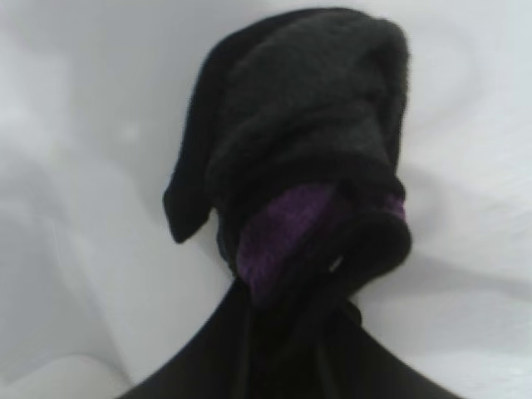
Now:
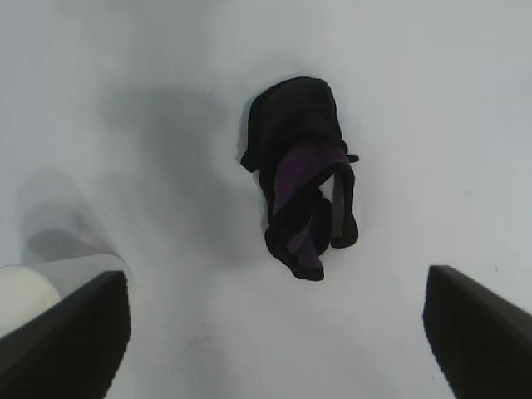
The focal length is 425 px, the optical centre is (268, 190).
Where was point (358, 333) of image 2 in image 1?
out of view
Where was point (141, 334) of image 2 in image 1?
out of view
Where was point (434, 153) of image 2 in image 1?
out of view
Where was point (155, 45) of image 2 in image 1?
out of view
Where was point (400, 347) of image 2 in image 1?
out of view
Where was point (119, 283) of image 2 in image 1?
on the gripper
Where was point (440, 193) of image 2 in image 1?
out of view
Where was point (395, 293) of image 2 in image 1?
out of view
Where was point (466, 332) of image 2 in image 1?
on the gripper
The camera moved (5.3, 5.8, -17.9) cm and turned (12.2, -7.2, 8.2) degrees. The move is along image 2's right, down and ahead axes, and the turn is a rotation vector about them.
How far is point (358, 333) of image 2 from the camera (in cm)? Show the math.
Match in image 1: out of view, so can't triangulate
Estimated depth ≈ 30.0 cm
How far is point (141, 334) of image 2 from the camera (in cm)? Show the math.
Match in image 1: out of view, so can't triangulate
Estimated depth ≈ 34.8 cm
